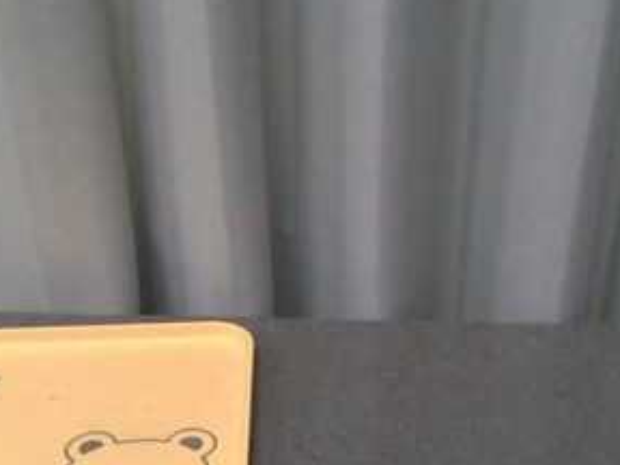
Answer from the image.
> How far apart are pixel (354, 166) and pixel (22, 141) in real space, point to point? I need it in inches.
9.7
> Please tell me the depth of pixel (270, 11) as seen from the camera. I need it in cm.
65.0
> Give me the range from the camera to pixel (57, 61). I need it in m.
0.630
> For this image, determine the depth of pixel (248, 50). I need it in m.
0.645
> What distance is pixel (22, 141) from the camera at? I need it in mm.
642
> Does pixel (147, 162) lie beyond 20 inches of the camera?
Yes.
